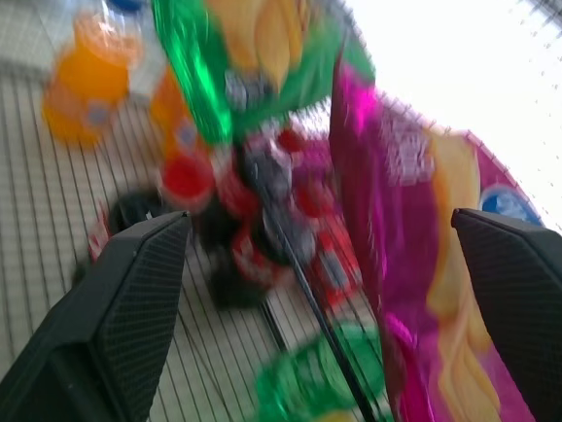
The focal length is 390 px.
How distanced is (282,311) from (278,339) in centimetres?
3.4

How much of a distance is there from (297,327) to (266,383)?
0.319 feet

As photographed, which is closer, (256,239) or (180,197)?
(180,197)

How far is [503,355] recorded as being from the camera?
8.2cm

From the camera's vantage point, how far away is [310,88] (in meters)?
0.18

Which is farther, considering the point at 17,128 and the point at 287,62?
the point at 17,128

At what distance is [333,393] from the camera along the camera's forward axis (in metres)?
0.28

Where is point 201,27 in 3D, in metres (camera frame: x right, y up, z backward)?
(-0.032, 0.074, -0.151)

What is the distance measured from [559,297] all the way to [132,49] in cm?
34.8

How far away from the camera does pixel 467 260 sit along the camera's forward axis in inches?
3.94

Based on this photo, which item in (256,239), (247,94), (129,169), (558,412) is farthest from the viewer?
(129,169)

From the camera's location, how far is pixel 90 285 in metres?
0.07

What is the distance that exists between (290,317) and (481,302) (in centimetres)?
34.8

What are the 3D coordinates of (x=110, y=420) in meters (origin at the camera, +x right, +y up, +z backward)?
(-0.029, -0.035, -0.065)

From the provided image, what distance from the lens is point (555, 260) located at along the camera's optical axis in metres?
0.07

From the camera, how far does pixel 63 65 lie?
0.33 meters

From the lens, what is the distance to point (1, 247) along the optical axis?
0.29 metres

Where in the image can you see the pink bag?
(405, 222)
